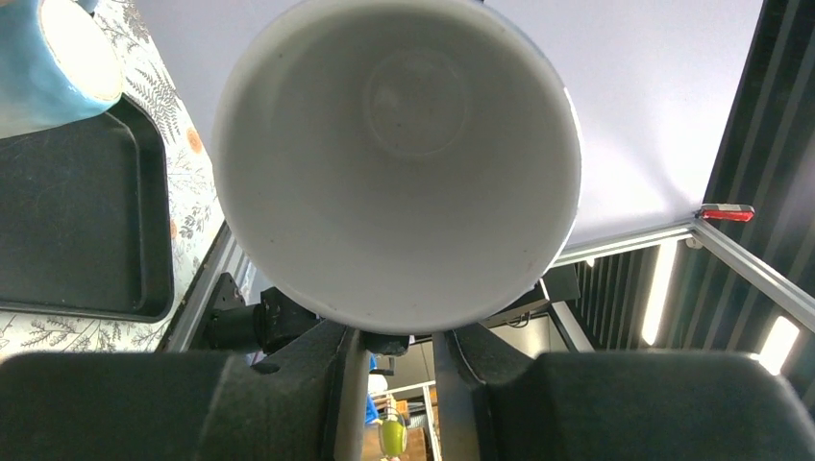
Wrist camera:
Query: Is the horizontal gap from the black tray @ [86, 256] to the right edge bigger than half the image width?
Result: yes
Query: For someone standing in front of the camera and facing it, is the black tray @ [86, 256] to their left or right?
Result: right
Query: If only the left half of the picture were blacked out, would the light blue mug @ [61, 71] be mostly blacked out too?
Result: yes
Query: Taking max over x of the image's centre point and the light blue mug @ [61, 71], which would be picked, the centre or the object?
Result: the centre
